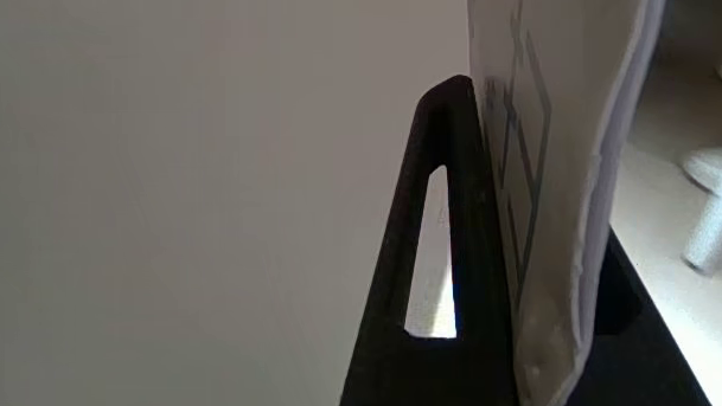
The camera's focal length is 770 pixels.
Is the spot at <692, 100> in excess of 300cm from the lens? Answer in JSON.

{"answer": false}

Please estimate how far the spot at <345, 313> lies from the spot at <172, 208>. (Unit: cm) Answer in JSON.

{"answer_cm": 19}

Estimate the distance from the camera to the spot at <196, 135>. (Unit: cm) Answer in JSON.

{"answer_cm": 34}

